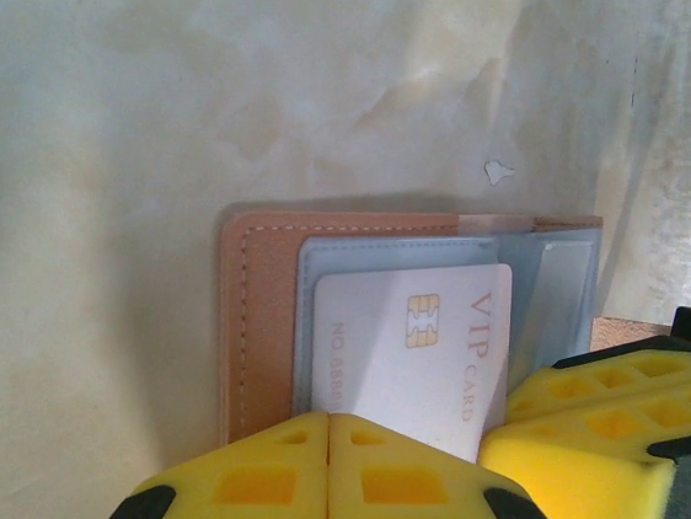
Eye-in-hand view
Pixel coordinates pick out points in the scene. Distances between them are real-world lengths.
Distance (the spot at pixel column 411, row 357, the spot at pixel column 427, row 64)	0.067 meters.
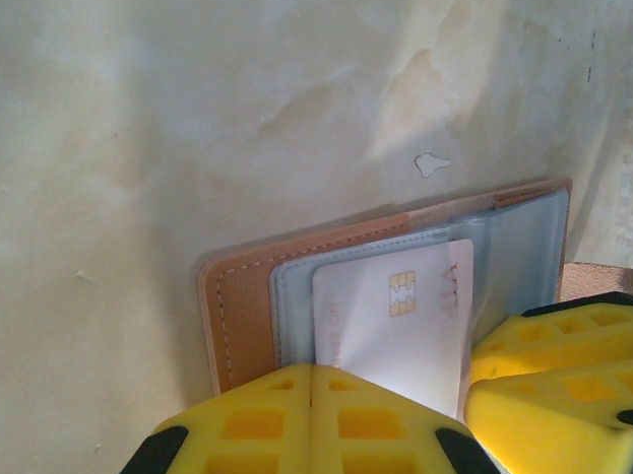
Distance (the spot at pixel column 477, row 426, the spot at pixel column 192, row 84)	0.116 meters.
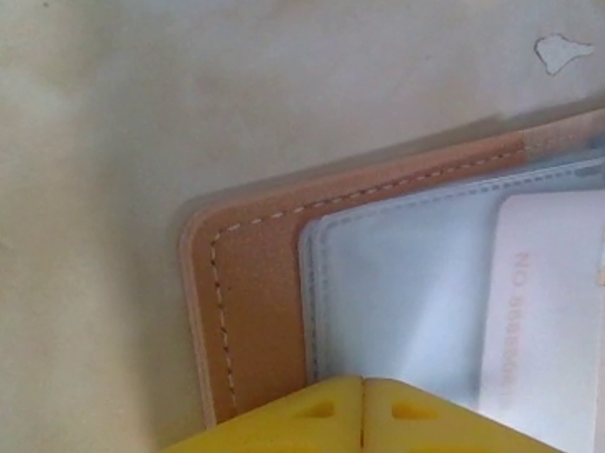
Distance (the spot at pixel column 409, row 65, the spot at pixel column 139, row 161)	0.041 meters.
